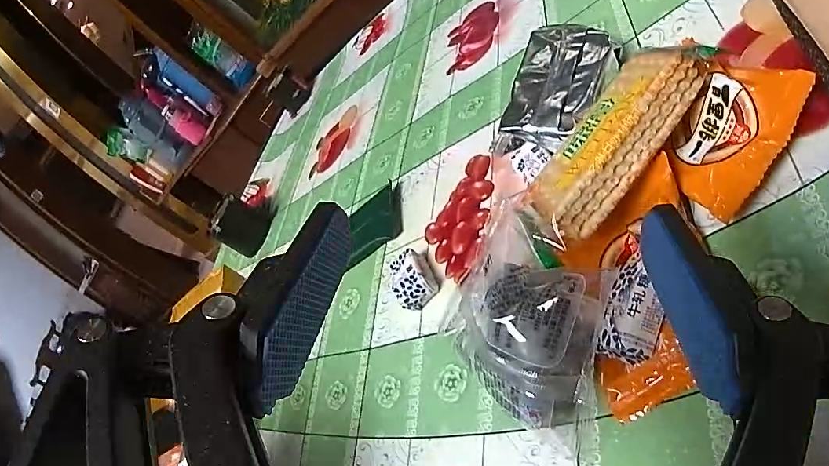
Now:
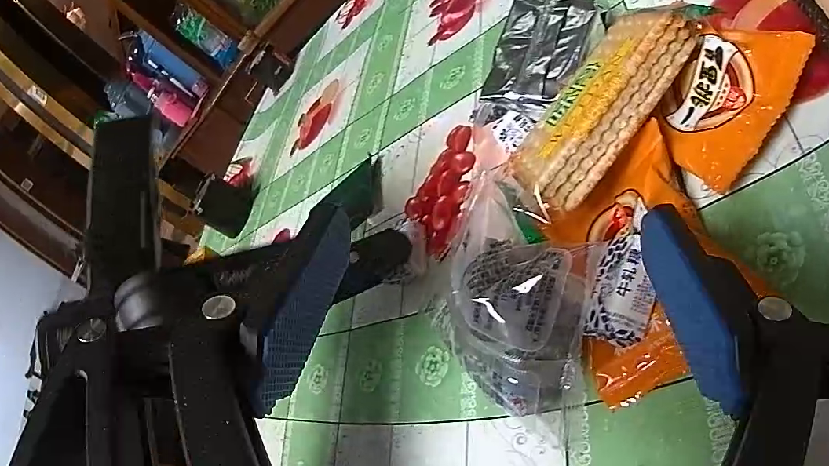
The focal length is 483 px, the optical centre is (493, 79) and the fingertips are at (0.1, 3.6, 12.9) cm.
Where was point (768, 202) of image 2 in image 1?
[770, 229]
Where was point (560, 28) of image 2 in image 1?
[576, 64]
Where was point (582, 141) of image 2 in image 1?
[596, 174]
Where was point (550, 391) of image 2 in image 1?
[564, 405]
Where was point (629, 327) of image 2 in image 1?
[638, 346]
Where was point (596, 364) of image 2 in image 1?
[607, 380]
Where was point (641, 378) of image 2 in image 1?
[649, 393]
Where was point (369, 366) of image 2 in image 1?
[388, 384]
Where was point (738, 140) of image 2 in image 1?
[742, 173]
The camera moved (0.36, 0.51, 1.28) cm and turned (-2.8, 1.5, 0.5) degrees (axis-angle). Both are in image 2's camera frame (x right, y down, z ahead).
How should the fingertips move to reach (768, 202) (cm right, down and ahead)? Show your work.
Same point in image 1: (770, 229)
Lens distortion: too large to triangulate
Depth ≈ 14.3 cm
Right of the camera ≈ 9.5 cm
Down from the camera ≈ 4.2 cm
From the fingertips = (right, down, depth) − fingertips = (9.5, 4.2, 14.3) − (0.1, 3.6, 12.9) = (9.4, 0.6, 1.4) cm
Between the fingers? no
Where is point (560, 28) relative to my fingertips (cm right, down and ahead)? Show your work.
Same point in image 1: (576, 64)
Lens distortion: small
With the camera's turn undone = (576, 64) rotated by (2.8, -1.5, -0.5) degrees = (563, 40)
Disparity in y = 40 − 28 = 12 px
Pixels from centre = 40 − 79 = -39 px
Depth = (focal length × move down − pixels from centre × move ahead) / disparity = (483 × 0.51 − (-39) × 1.28) / 12 = (246.33 − (-49.92)) / 12 = 296.25 / 12 = 24.7 cm
Right of the camera = (x − centre x) × depth / focal length = (560 − 493) × 24.7 / 483 = 3.4 cm
Down from the camera = (y − centre y) × depth / focal length = (28 − 79) × 24.7 / 483 = -2.6 cm
From the fingertips = (right, down, depth) − fingertips = (3.4, -2.6, 24.7) − (0.1, 3.6, 12.9) = (3.3, -6.2, 11.8) cm
Between the fingers? no
